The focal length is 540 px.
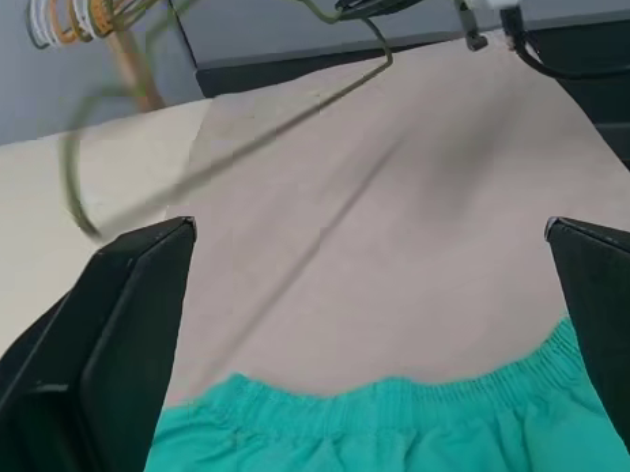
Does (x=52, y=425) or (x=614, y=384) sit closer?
(x=52, y=425)

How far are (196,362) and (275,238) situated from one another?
12.0cm

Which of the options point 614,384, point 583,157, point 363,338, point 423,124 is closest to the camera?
point 614,384

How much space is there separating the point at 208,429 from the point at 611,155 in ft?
1.137

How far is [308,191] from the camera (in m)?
0.468

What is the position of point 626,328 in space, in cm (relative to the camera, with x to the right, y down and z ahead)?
(4.7, 1.4, 8.1)

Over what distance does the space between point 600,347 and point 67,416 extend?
8.0 centimetres

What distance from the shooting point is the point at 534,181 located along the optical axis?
40.0 cm

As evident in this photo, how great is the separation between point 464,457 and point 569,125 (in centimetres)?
31.3

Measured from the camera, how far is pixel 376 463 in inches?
9.90

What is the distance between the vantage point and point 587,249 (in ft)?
0.300

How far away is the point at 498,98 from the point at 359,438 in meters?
0.365

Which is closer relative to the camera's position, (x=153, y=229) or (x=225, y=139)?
(x=153, y=229)

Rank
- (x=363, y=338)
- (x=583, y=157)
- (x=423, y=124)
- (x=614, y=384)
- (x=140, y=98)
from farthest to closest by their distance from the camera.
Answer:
1. (x=140, y=98)
2. (x=423, y=124)
3. (x=583, y=157)
4. (x=363, y=338)
5. (x=614, y=384)

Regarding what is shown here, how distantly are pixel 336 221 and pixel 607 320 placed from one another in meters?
0.343

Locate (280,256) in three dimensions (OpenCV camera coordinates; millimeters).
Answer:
(-27, 15, 411)

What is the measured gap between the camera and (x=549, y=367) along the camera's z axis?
0.263m

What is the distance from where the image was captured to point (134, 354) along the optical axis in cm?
7.3

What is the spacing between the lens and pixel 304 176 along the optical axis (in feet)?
1.597

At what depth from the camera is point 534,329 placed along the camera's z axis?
1.005ft

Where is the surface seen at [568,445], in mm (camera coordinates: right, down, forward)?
(110, 91, 233)

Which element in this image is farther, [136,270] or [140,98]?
[140,98]

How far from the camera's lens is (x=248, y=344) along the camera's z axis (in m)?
0.352
